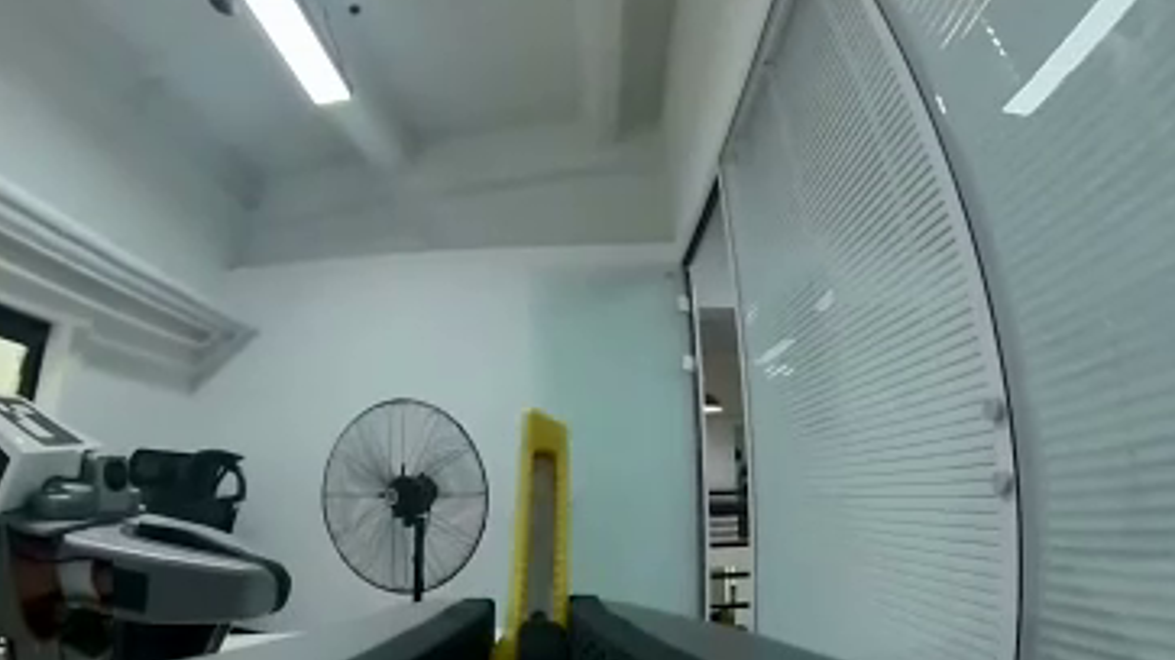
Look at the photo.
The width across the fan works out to 73 cm.
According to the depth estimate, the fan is 192 cm from the camera.
